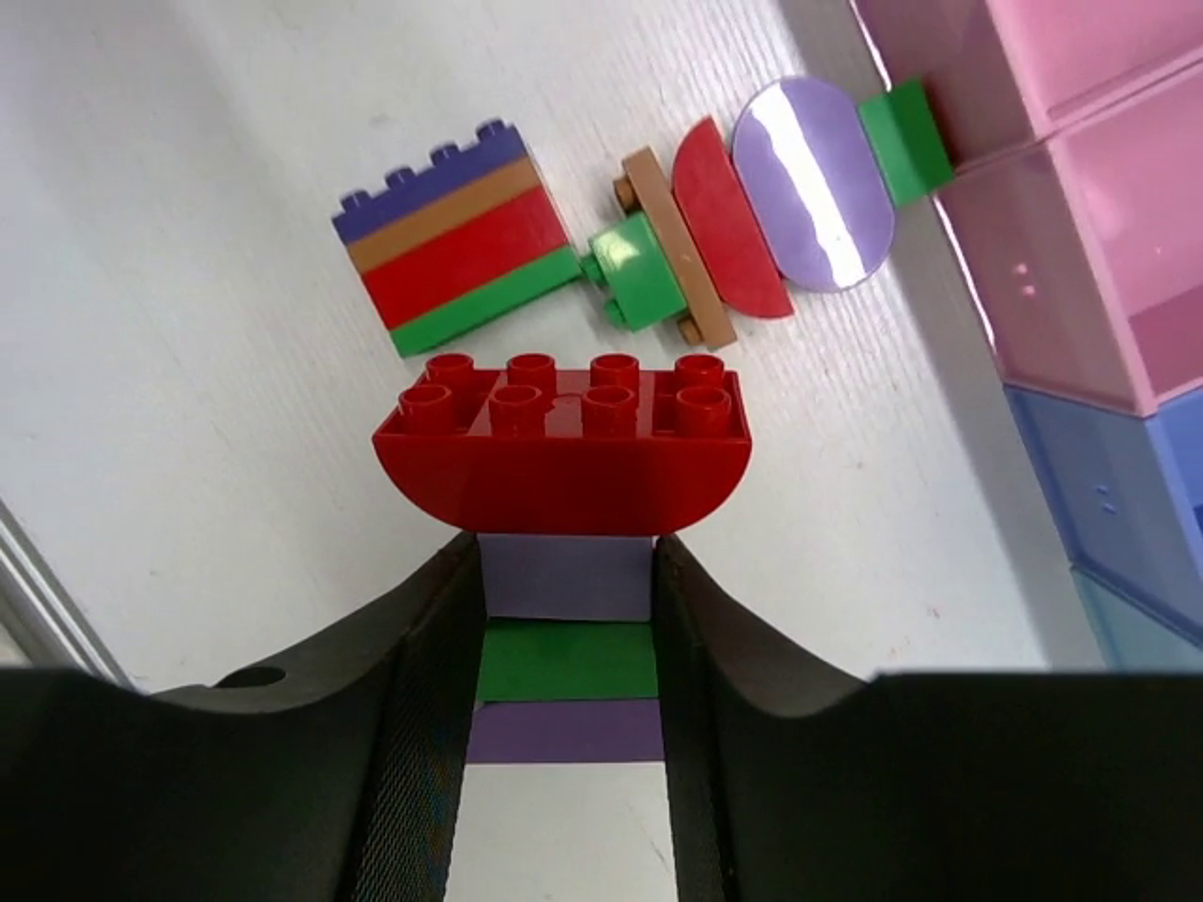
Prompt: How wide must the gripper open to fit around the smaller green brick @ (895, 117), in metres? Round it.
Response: 0.02 metres

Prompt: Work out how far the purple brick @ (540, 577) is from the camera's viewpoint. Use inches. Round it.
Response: 5 inches

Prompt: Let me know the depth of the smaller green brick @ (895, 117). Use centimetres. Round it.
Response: 21 centimetres

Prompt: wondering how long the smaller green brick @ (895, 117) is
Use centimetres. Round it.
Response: 3 centimetres

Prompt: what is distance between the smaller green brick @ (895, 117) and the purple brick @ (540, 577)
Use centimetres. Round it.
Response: 17 centimetres

